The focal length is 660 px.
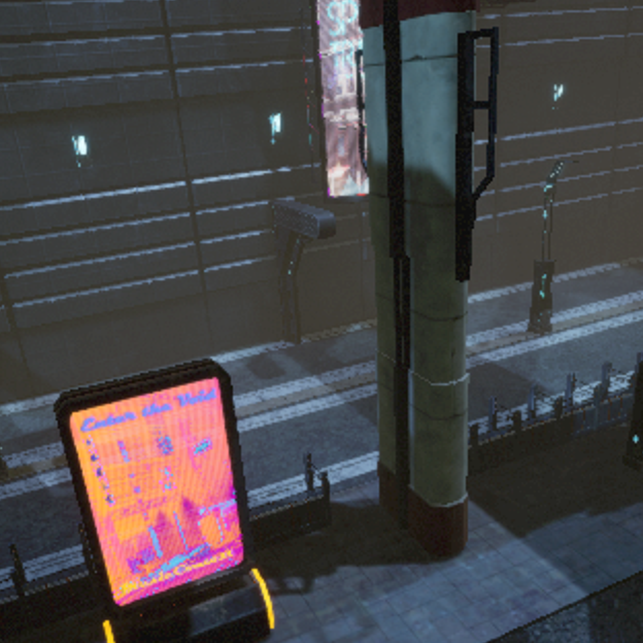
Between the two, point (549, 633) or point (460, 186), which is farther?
point (549, 633)

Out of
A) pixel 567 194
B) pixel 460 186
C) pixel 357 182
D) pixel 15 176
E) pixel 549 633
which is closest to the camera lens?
pixel 460 186

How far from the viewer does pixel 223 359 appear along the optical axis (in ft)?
73.9

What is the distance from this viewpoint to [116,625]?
9873mm

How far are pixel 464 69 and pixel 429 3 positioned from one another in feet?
3.15

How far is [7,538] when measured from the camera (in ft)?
44.8

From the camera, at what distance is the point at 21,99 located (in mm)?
18309

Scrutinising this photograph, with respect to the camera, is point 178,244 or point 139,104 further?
point 178,244

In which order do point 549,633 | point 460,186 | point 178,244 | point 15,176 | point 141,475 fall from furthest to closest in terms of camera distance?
point 178,244 > point 15,176 > point 141,475 > point 549,633 > point 460,186

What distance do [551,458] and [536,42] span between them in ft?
54.9

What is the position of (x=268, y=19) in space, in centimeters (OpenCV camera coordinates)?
(-162, -901, 2072)

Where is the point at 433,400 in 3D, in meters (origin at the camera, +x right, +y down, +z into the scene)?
(1.89, 1.38, 11.15)

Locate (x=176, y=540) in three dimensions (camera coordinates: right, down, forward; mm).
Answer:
(-3020, 4583, 13232)

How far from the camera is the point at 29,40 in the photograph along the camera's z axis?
1823cm

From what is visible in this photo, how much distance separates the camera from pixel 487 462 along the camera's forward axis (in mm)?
14935

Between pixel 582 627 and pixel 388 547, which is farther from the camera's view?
pixel 388 547

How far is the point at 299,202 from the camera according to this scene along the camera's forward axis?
21.4 meters

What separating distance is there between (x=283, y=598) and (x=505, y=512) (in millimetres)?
5031

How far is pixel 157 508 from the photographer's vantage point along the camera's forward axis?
14399 millimetres

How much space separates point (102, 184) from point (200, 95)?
13.1 ft

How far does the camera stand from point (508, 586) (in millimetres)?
11452

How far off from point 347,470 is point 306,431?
2.26m

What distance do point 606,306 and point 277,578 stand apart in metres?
18.0
